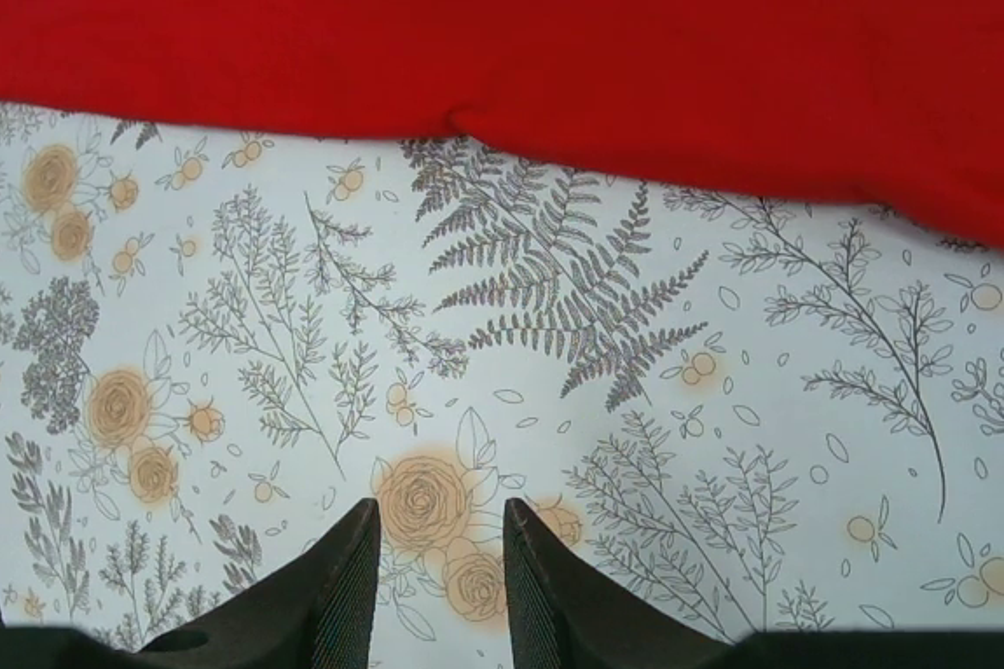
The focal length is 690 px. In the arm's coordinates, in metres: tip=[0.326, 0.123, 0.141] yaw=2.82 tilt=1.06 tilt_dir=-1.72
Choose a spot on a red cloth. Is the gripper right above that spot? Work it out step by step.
Red cloth: at (816, 100)
Where the gripper would land: (542, 526)
Gap right in the picture ≈ 0.108 m
Gap up in the picture ≈ 0.155 m
Picture right, in the arm's axes = (cos(yaw), sin(yaw)) = (cos(2.82), sin(2.82)) = (-0.949, 0.316)
Picture up, in the arm's axes = (-sin(yaw), cos(yaw)) = (-0.316, -0.949)
Move = gap right * picture right + gap up * picture up = 0.108 * (-0.949, 0.316) + 0.155 * (-0.316, -0.949) = (-0.151, -0.113) m
Target = tip + move = (0.326, 0.123) + (-0.151, -0.113) = (0.175, 0.010) m
Distance to move = sqrt((-0.151)^2 + (-0.113)^2) = 0.189 m
Lined up (within 0.02 m)? 0.189 >= 0.02, so no
